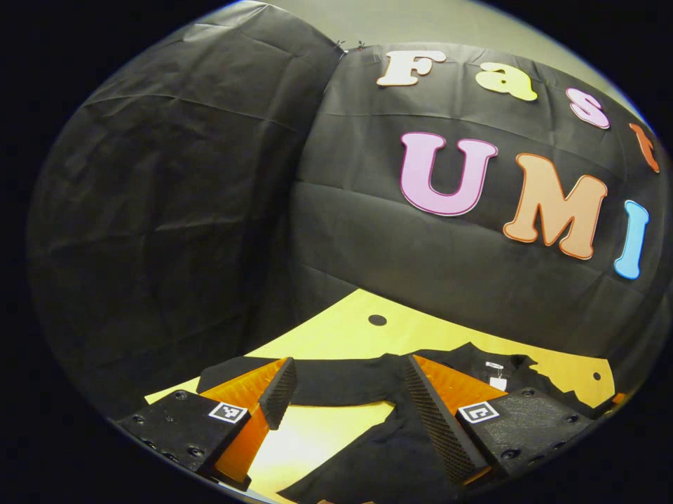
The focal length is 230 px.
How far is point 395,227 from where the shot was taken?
2.416 feet

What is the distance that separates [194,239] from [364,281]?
60.8 cm

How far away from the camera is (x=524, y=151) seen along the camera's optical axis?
1.449 feet

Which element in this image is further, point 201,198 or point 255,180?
point 255,180

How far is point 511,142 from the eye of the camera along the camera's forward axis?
46.1 centimetres

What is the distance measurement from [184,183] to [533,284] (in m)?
1.06

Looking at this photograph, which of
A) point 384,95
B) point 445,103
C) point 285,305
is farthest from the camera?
point 285,305

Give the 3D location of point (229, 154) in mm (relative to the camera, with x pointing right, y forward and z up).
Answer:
(-332, 560, 336)

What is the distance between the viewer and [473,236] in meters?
0.59

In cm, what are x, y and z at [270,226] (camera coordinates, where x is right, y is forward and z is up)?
(-26.2, 85.1, 11.5)

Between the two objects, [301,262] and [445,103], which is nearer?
[445,103]

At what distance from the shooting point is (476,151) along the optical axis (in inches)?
21.18

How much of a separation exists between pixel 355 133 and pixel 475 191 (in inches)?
21.21

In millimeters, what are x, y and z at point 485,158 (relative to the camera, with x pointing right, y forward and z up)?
(462, 525, 342)

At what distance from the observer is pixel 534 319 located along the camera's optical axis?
1.551ft

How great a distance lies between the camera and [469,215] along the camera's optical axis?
589mm

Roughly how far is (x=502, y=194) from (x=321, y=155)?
2.372 feet

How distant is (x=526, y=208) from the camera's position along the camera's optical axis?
476 millimetres

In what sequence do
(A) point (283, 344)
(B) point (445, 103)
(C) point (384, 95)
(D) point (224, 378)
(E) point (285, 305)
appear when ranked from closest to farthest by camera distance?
(D) point (224, 378), (A) point (283, 344), (B) point (445, 103), (C) point (384, 95), (E) point (285, 305)

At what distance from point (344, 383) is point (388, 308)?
0.38 m

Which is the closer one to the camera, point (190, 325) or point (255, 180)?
point (190, 325)

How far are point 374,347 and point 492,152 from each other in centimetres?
74.6

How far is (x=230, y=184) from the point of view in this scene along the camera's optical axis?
606 mm
